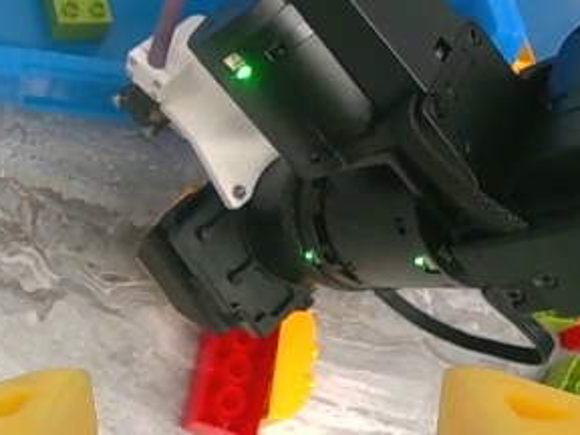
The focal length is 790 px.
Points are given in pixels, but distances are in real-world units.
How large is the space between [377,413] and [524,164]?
25.8 centimetres

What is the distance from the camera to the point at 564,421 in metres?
0.078

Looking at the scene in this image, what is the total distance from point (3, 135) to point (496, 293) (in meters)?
0.270

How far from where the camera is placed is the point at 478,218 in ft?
0.747

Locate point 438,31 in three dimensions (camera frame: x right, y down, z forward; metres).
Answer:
(0.045, -0.057, 0.237)

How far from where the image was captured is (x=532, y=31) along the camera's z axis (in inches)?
24.76

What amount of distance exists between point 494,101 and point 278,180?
100 mm

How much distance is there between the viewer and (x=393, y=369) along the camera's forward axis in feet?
1.512

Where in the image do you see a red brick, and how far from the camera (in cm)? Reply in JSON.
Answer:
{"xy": [240, 385], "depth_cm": 39.1}

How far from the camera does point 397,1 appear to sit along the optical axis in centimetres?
22.7

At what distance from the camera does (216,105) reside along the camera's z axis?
322mm

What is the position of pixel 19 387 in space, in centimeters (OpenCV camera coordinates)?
(-2.9, 1.8, 8.5)

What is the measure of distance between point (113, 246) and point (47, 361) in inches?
2.64

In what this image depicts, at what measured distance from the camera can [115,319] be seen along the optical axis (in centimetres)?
39.5

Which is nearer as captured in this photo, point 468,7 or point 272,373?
point 272,373

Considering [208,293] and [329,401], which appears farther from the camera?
[329,401]

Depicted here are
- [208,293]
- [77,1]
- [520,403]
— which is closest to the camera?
[520,403]

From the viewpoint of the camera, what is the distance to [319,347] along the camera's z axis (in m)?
0.444
